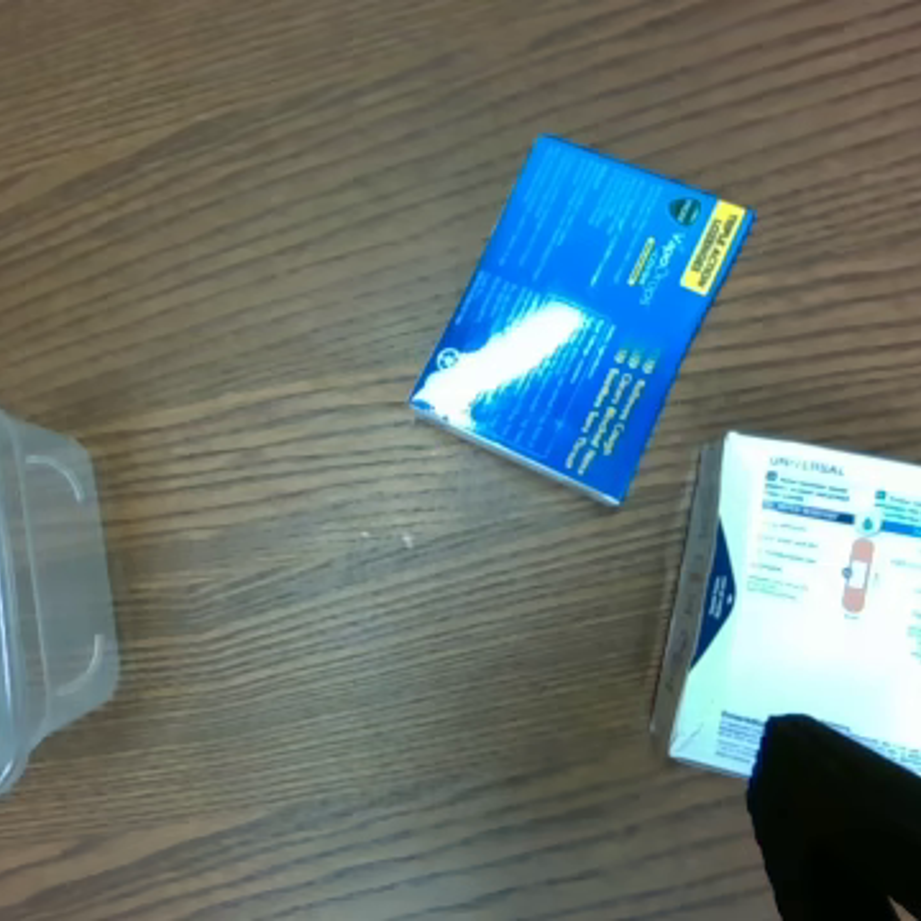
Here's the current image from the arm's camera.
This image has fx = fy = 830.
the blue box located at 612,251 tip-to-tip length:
0.11 m
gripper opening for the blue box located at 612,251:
0.08 m
